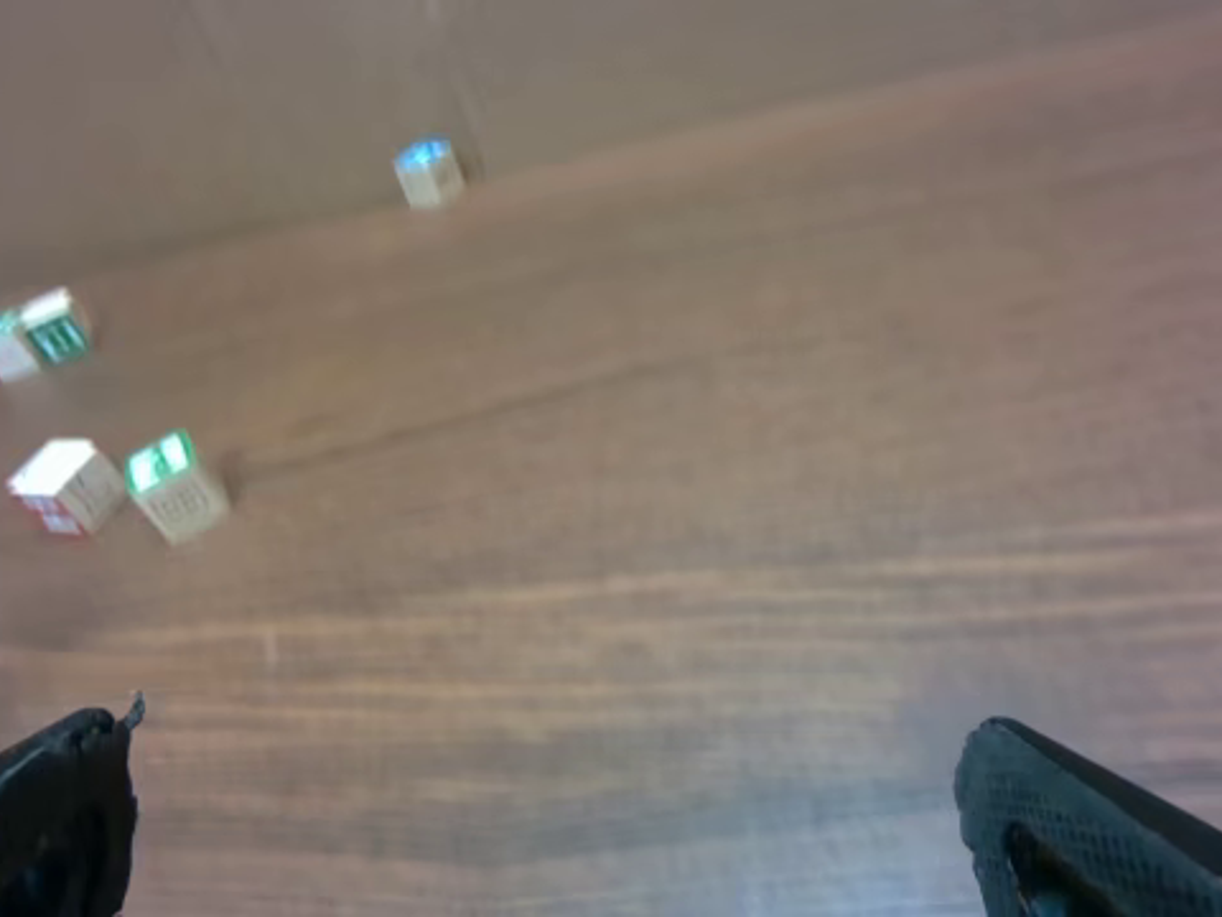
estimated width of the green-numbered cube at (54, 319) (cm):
3.9
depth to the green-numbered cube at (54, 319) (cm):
52.2
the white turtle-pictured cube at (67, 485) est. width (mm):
45
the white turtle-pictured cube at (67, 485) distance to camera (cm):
36.6
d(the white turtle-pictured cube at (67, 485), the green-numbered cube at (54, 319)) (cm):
21.2
